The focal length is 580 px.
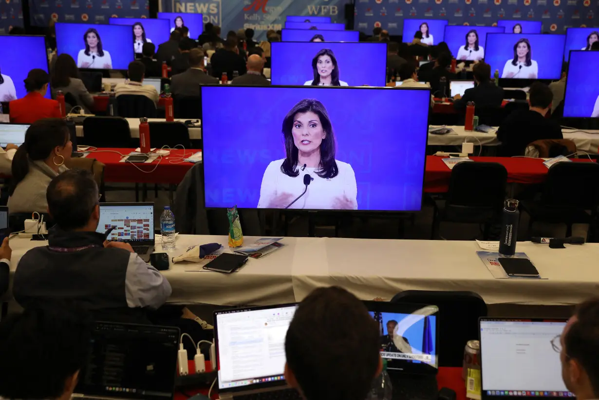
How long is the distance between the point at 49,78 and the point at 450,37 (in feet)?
26.4

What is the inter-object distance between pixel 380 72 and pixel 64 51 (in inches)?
205

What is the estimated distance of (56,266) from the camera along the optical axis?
2139 millimetres

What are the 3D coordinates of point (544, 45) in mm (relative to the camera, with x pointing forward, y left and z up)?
(8609, -3637, 2293)

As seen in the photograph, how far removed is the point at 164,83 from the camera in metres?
7.74

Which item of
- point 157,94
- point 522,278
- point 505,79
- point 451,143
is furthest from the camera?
point 505,79

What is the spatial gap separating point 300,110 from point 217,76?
654cm

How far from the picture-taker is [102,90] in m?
7.69

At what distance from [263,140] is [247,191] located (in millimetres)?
292

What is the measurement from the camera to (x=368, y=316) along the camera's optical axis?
1.30 metres

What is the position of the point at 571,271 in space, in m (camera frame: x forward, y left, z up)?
(2.71, -1.27, -0.33)

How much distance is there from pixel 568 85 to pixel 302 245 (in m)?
3.76

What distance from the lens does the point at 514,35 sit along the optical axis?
28.1 ft

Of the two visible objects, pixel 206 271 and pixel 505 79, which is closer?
pixel 206 271

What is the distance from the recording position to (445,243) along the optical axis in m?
3.07

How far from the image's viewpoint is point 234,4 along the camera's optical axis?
14.4 m

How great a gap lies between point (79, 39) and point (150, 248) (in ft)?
22.7

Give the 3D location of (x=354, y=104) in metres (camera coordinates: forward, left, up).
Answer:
(2.88, -0.27, 0.47)

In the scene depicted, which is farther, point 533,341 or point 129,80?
point 129,80

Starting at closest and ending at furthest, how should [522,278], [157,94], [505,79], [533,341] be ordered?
[533,341] → [522,278] → [157,94] → [505,79]

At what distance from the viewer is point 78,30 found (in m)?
8.68

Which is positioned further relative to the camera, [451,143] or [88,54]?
[88,54]

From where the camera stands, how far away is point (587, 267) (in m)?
2.75
